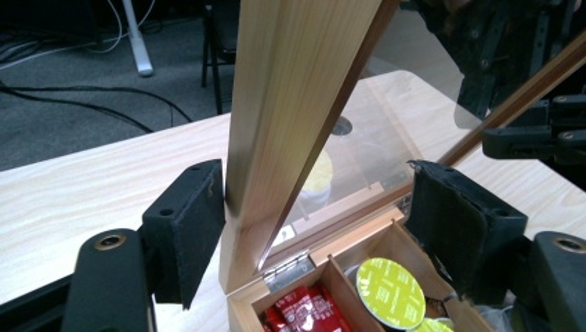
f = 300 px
- viewer distance to the surface at (393, 296): 21 centimeters
- less depth (the surface at (196, 114) vs the surface at (429, 287)): The surface at (429, 287)
- the surface at (429, 287) / the surface at (346, 235) distance: 8 centimeters
- which farther the surface at (346, 235) or the surface at (176, 133): The surface at (176, 133)
- camera-to-surface at (17, 173) distance: 33 centimeters
- the surface at (163, 306) camera range: 26 centimeters
